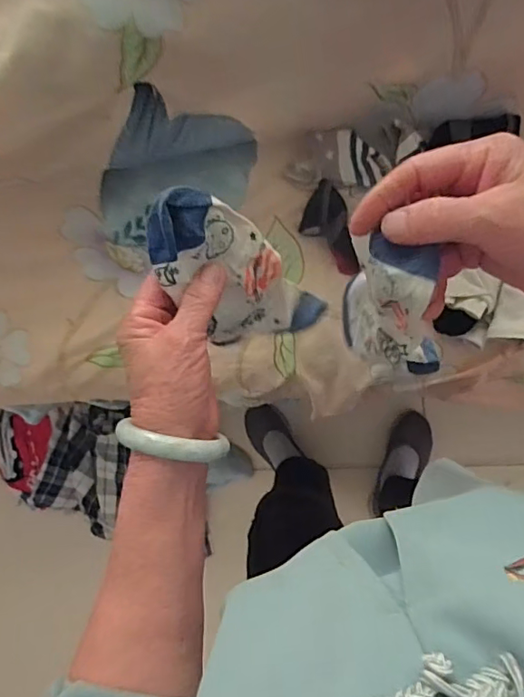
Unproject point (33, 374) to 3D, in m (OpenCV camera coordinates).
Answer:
(-0.333, 0.038, 0.781)

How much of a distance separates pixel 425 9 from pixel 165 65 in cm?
26.9

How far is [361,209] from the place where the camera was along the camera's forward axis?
299 mm

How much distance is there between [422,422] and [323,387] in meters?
0.50

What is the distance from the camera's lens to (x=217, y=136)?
2.102ft

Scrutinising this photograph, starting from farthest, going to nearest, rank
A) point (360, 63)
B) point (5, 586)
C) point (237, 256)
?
point (5, 586), point (360, 63), point (237, 256)

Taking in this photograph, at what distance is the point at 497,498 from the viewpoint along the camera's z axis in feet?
0.94

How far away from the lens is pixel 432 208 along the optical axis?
10.67 inches

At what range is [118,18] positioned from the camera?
0.51 metres

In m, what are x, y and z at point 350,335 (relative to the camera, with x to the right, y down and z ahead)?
(0.090, -0.013, 0.541)

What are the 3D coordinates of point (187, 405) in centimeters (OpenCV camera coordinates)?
(-4.5, 3.4, 32.0)

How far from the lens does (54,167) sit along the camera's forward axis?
65.5 centimetres

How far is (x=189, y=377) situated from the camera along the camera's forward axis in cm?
32.0

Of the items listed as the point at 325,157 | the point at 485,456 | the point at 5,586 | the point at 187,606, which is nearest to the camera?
the point at 187,606

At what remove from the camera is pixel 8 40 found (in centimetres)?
50.6

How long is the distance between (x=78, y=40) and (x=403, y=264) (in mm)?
420

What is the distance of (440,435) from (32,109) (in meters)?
0.96

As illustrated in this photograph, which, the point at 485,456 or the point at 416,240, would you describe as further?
the point at 485,456

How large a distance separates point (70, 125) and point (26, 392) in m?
0.40

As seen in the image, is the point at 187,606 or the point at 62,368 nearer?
the point at 187,606

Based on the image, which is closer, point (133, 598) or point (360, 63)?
point (133, 598)

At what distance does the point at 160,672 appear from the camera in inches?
11.82

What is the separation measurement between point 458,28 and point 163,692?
64.0cm
